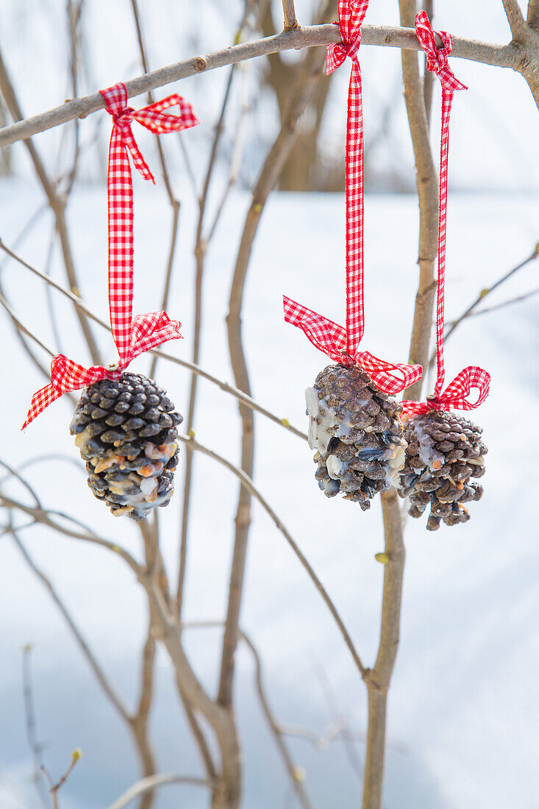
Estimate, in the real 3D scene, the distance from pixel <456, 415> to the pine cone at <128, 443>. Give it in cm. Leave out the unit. 18.3
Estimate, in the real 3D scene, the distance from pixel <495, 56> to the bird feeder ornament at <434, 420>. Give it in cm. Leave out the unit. 19.7
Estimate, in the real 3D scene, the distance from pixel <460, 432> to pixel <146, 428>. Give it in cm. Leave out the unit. 16.8
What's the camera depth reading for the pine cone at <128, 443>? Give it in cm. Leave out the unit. 53.6
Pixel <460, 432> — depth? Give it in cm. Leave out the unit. 56.9
